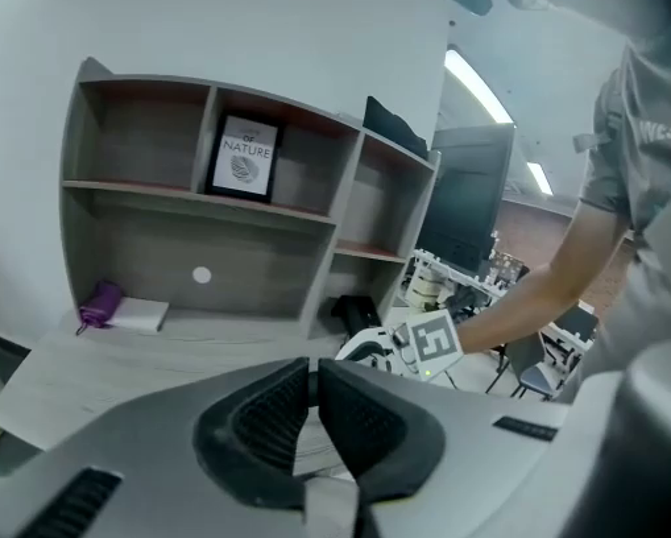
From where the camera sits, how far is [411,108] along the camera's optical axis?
528mm

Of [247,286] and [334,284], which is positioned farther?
[334,284]

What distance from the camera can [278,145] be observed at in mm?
411

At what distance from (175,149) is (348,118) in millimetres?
446

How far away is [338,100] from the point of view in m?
0.436

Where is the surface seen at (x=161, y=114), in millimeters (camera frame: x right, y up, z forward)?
(-380, 351, 275)

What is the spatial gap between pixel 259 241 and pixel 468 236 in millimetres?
893

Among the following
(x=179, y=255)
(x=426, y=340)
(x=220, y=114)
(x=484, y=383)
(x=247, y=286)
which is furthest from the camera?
(x=484, y=383)

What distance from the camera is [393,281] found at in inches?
24.61

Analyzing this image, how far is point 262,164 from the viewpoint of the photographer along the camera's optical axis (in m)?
0.406

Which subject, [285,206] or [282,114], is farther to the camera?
[285,206]

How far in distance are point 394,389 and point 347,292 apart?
0.626m

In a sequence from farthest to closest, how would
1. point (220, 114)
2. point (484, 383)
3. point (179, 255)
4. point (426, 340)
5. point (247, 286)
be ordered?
point (484, 383), point (247, 286), point (179, 255), point (220, 114), point (426, 340)

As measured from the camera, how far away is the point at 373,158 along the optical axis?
53.8 centimetres

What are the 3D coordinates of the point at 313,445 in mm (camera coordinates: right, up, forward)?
(-31, -306, 280)

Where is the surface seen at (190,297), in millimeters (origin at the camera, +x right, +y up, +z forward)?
(-409, -84, 477)

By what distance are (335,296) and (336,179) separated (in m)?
0.383

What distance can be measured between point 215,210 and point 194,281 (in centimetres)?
21.0

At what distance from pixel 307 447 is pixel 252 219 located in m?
0.503

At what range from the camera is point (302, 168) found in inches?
18.59

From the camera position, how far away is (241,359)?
406 millimetres

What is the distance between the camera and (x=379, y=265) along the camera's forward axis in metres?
0.682

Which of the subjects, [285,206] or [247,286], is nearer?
[285,206]
